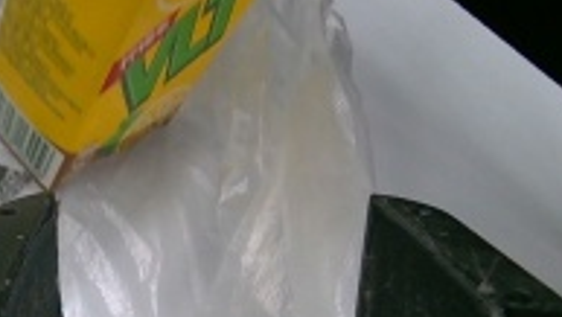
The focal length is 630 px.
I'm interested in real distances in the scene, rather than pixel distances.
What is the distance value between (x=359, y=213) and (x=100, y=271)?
0.389 feet

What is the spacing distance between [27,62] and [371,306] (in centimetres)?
12.7

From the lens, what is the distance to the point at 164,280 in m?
0.212

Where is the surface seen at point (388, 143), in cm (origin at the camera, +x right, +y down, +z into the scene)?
(4.9, -0.6, 31.7)

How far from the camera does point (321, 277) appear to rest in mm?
248

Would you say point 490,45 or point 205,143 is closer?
point 205,143

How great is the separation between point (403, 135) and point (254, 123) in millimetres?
88

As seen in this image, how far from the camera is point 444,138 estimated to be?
34.2 centimetres

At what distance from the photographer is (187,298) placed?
0.699 feet

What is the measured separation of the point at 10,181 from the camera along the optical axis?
0.647 ft

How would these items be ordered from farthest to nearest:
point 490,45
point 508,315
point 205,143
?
point 490,45 → point 205,143 → point 508,315

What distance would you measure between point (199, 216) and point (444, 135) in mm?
158

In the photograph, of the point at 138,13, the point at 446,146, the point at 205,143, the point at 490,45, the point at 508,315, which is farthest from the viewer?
the point at 490,45

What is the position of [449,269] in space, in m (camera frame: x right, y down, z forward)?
(0.020, 0.014, 0.083)

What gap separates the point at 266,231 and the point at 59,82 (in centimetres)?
10.5

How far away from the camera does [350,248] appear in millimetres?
263

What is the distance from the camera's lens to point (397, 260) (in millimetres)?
95

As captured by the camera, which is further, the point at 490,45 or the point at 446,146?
the point at 490,45

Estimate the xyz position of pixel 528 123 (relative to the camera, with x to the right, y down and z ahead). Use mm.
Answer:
(133, -17, 388)

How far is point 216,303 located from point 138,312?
0.030 m

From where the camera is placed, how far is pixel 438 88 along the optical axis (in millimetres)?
365

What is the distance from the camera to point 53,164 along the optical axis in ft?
0.640
